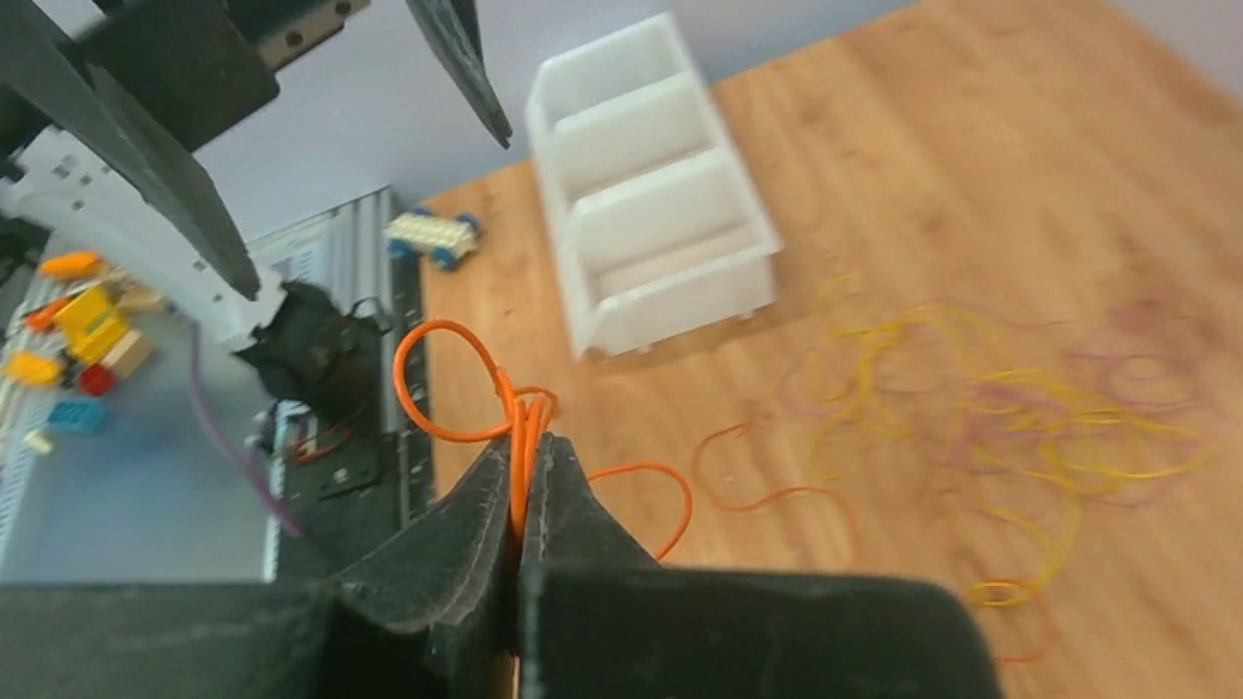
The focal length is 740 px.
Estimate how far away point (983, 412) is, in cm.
50.8
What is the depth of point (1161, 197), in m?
0.548
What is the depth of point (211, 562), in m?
0.668
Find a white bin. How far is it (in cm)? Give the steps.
Pixel: (662, 233)
Endpoints: (548, 217), (737, 154)
Size in pixels = √((737 - 548)² + (217 - 154)²) = 199 px
Actual size ≈ 18.5 cm
Depth = focal length × actual size / size in pixels = 740 × 18.5 / 199 = 68.8 cm
